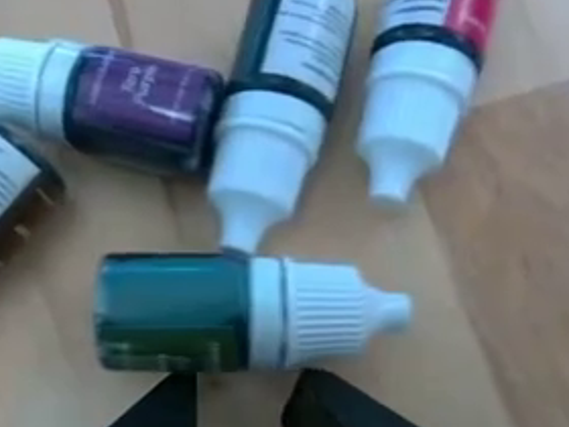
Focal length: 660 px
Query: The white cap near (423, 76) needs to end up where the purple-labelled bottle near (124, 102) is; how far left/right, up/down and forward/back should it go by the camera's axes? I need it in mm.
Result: Left by 47 millimetres / down by 4 millimetres / forward by 2 millimetres.
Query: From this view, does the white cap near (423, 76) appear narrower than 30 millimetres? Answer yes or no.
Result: Yes.
